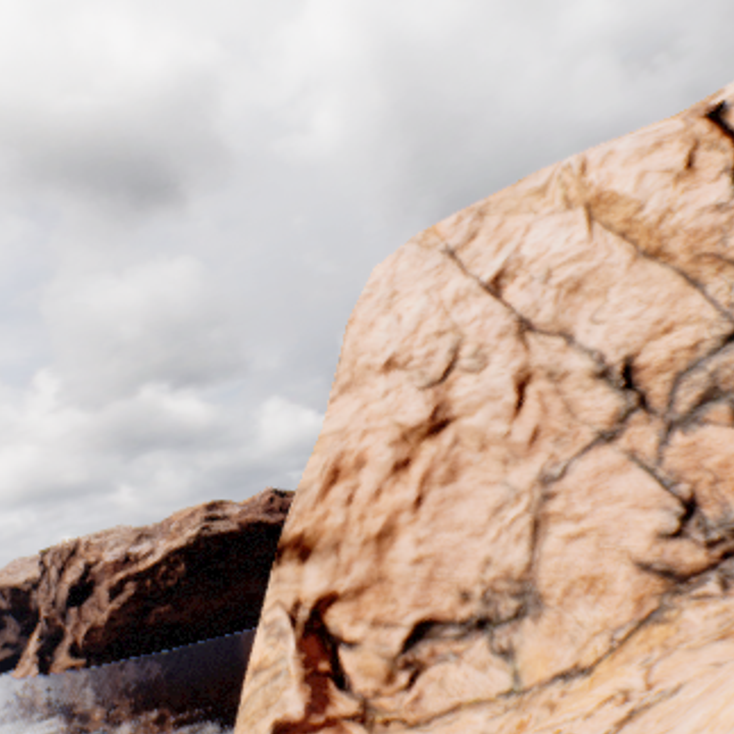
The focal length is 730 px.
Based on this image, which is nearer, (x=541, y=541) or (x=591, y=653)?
(x=591, y=653)

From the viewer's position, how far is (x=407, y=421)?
40446 millimetres

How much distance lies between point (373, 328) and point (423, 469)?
10.2m

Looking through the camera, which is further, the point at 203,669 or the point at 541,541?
the point at 203,669

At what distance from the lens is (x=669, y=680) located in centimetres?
2475

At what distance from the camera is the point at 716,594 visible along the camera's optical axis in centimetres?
2810

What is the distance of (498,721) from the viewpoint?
101ft

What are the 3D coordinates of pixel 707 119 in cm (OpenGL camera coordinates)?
(1489, 1104, -3445)

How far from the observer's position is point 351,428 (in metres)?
41.6

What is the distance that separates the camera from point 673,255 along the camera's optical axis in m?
33.9

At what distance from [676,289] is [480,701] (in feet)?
64.7

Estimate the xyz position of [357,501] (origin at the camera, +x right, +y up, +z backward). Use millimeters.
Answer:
(-714, -7175, -39177)

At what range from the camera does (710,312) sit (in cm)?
3250

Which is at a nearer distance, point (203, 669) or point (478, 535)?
point (478, 535)

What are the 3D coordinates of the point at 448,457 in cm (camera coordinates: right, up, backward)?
(395, -468, -3826)

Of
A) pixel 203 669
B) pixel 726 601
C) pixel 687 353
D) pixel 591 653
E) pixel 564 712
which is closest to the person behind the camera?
pixel 564 712

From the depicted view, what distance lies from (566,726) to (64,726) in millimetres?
48611

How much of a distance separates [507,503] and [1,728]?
53.9 metres

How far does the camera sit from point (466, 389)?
39.6 meters

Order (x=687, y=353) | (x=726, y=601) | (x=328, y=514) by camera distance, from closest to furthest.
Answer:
1. (x=726, y=601)
2. (x=687, y=353)
3. (x=328, y=514)

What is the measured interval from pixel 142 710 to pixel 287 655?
30.5m

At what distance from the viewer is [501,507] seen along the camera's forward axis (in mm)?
35348

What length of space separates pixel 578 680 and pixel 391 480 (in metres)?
13.4
